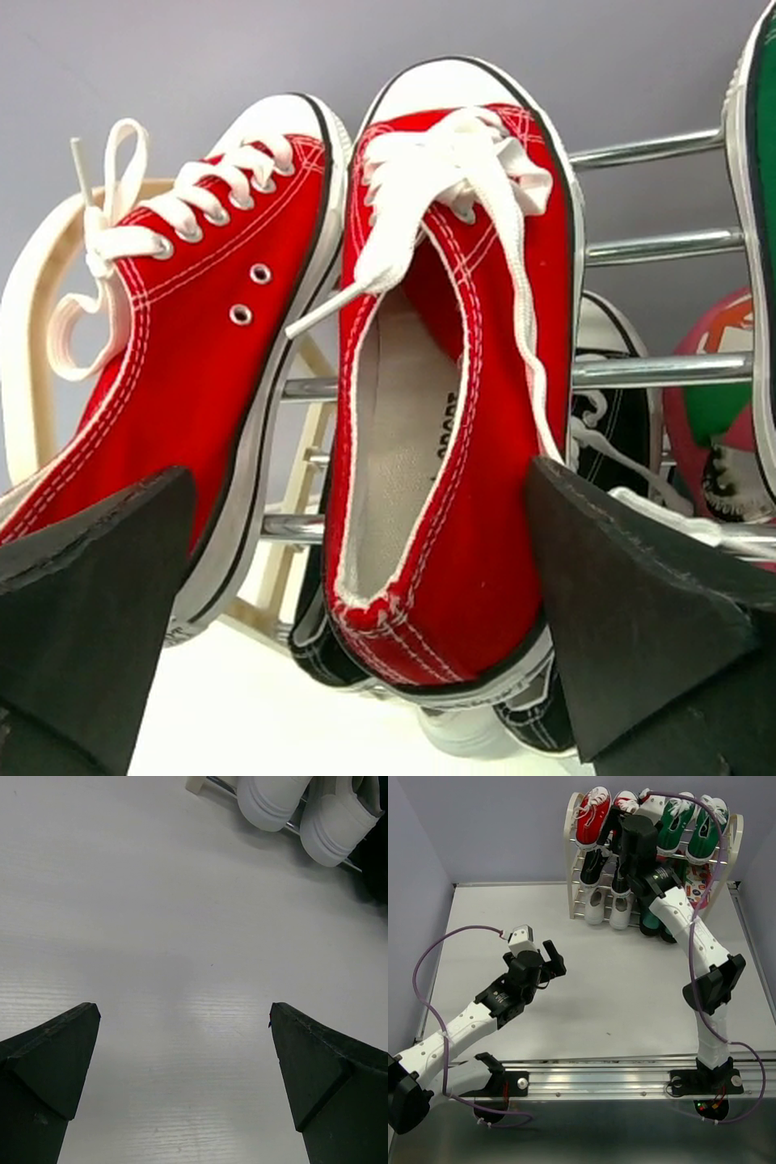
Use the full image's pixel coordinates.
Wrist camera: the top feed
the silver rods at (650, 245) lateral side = right
